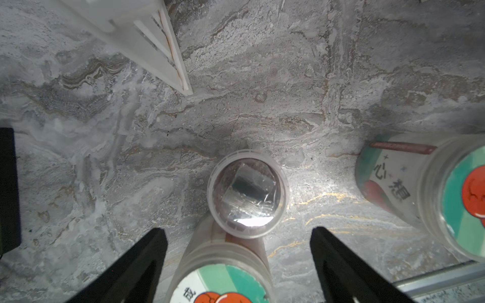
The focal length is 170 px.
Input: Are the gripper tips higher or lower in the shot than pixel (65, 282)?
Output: Higher.
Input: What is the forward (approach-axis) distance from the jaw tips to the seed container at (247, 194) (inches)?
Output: About 1.9 in.
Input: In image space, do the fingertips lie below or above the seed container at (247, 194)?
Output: Below.
